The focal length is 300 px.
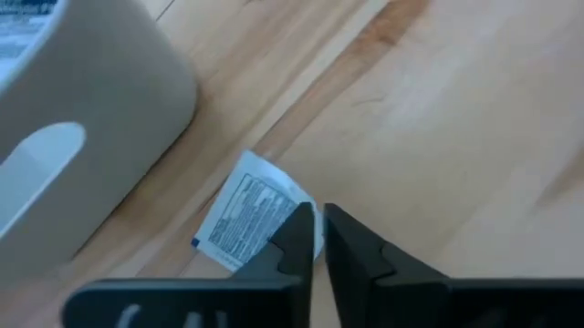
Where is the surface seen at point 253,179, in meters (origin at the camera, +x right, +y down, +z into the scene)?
(-0.018, 0.006, 0.134)

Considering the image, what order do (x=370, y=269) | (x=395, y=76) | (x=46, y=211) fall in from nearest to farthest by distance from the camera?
(x=370, y=269), (x=46, y=211), (x=395, y=76)

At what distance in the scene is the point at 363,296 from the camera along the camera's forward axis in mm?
63

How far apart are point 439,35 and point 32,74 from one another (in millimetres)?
144

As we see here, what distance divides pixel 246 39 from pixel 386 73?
0.218ft

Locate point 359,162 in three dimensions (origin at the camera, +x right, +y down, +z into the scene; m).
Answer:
(0.029, -0.002, 0.130)

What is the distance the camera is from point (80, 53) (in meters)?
0.07

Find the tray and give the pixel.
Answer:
(83,137)

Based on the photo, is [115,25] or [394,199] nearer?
[115,25]

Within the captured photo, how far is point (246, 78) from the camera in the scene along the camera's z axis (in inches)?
5.42

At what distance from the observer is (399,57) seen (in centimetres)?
13.2

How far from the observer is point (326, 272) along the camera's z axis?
0.424 ft

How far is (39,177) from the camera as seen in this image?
144 mm

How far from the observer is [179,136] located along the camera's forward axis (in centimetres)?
13.9

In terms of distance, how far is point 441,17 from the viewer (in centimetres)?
13.1

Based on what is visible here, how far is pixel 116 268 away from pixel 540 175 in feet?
0.63

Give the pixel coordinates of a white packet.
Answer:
(247,219)

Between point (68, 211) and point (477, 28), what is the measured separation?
7.40 inches

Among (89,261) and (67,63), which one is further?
(89,261)
